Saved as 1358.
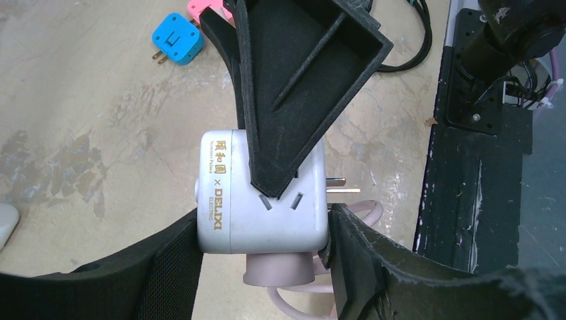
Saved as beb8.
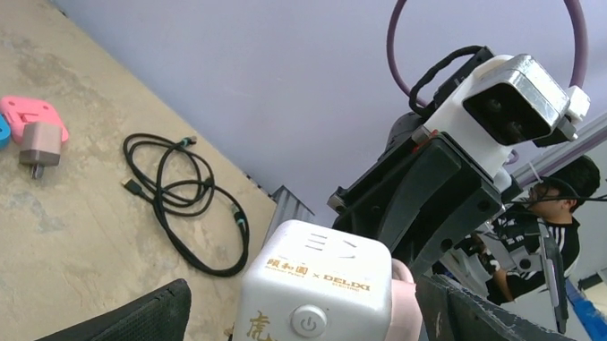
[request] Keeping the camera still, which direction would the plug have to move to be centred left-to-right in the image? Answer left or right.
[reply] Right
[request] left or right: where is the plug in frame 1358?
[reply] Left
